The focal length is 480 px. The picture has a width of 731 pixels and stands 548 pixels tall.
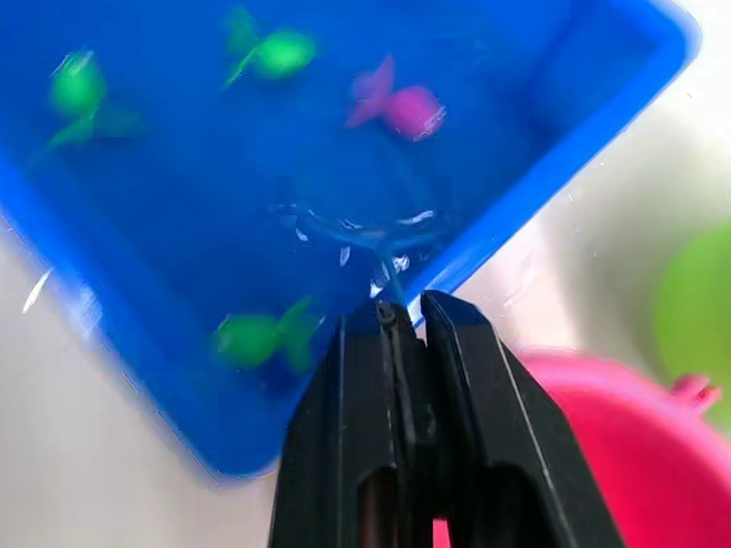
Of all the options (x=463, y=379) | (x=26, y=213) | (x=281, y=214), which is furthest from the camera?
(x=281, y=214)

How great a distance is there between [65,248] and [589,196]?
0.21 meters

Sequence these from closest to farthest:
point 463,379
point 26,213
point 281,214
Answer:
point 463,379
point 26,213
point 281,214

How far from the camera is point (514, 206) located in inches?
5.60

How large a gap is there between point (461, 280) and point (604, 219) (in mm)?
125

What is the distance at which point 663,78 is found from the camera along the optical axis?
0.16 m

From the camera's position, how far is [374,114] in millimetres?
211

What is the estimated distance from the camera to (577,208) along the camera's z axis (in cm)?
22.2

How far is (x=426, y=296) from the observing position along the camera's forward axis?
3.34 inches

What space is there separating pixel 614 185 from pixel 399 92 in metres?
0.11

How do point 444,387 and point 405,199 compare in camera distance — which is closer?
point 444,387

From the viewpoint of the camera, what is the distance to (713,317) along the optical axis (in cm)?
18.5

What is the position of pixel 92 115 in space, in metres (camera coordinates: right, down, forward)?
(-0.109, -0.063, 0.191)

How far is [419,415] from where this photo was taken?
0.06 metres

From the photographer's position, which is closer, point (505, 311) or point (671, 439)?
point (671, 439)

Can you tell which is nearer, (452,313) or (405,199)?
(452,313)

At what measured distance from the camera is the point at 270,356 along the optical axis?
0.554ft

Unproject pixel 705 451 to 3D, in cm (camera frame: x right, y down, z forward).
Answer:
(9.6, 5.0, 13.2)

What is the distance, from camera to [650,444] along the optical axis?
13.9 centimetres

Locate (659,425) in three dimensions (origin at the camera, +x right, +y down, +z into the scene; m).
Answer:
(0.084, 0.043, 0.134)

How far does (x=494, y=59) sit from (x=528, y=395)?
19.5cm

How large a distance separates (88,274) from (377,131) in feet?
0.43

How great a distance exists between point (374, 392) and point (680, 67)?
16.9 centimetres
